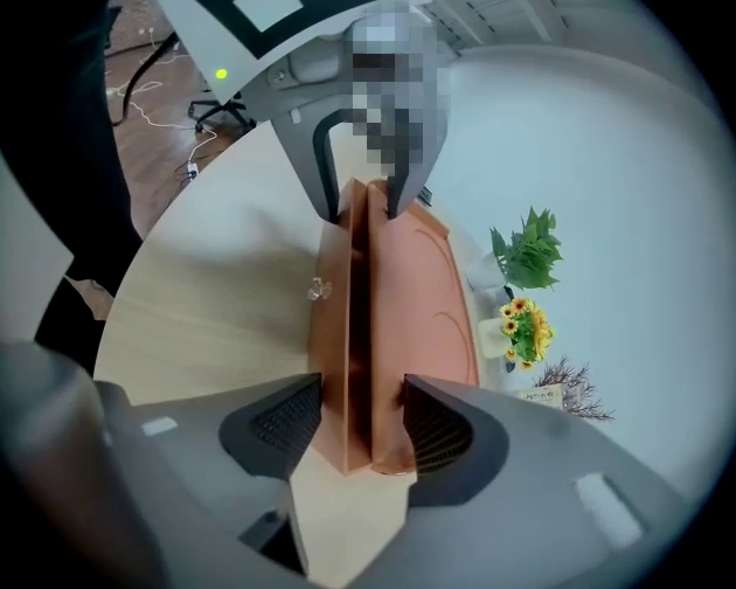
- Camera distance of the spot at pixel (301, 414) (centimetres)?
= 7.4
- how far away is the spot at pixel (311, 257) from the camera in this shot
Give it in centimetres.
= 19.2
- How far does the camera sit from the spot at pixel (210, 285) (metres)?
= 0.120
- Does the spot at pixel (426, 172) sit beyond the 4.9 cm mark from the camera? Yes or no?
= Yes
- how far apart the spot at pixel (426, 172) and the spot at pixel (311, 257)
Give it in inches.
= 5.7
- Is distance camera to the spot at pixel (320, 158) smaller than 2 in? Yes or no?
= No
